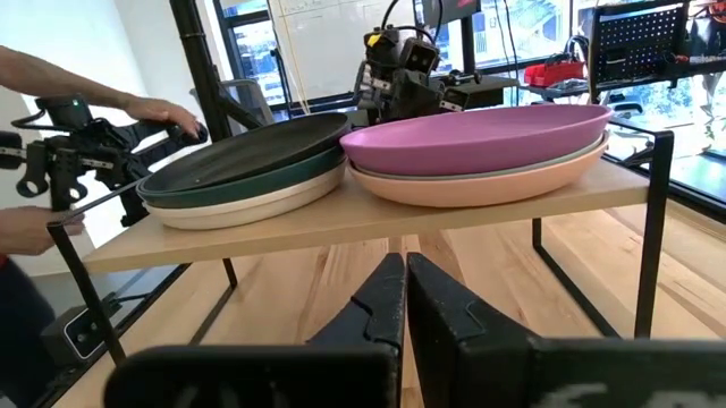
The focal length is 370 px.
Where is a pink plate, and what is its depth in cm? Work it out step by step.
Position in the image: (416, 147)
Edge pixels: (349, 156), (604, 127)
Size in the image = sqrt((604 - 349)^2 + (156 - 127)^2) = 257 px
Actual size: about 16.1 cm
Depth = focal length * actual size / size in the image = 370 * 16.1 / 257 = 23.2 cm
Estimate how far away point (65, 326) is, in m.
0.372
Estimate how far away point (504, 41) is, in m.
3.301
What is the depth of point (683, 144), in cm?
316.3
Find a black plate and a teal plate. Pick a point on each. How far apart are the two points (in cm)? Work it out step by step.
Black plate: pixel (243, 156), depth: about 37.9 cm
Teal plate: pixel (243, 188), depth: about 27.1 cm
Difference across the image: about 5.3 cm
Depth difference = 37.9 - 27.1 = 10.8 cm
Straight-line distance = sqrt(difference across the image^2 + depth difference^2) = sqrt(5.3^2 + 10.8^2) = 12.0 cm
